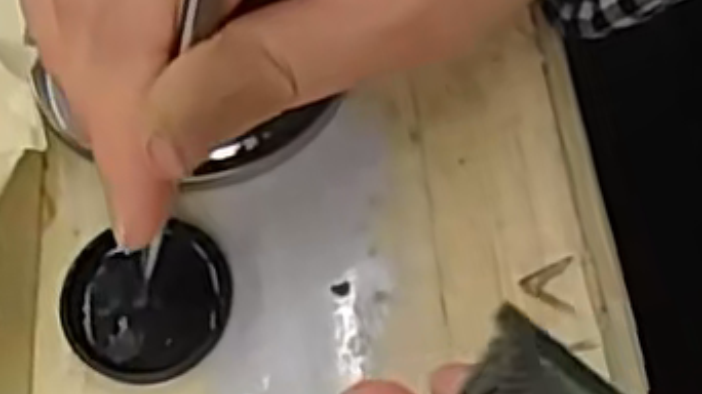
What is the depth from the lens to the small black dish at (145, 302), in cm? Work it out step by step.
Opposite edges: (58, 302), (232, 302)
Physical span across the view ~ 3.8 cm
Apparent span = 232 - 58 = 174 px
Focal length ~ 1190 px
Depth = focal length * physical span / apparent span = 1190 * 3.8 / 174 = 26.0 cm
